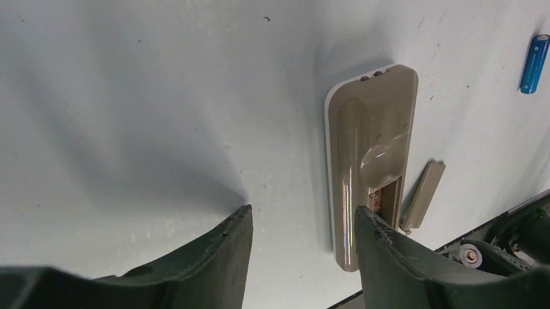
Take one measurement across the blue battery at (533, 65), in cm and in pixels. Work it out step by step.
True size: about 4.2 cm
Endpoints: (525, 93), (543, 34)
Size in the image = sqrt((543 - 525)^2 + (93 - 34)^2) = 62 px
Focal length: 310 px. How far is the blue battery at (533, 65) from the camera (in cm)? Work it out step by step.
Depth = focal length * true size / size in the image = 310 * 4.2 / 62 = 21.0 cm
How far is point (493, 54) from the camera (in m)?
0.197
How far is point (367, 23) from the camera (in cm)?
13.3
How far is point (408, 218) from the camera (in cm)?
23.8
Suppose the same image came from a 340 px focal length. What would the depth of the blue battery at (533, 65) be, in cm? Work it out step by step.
Depth = focal length * true size / size in the image = 340 * 4.2 / 62 = 23.0 cm
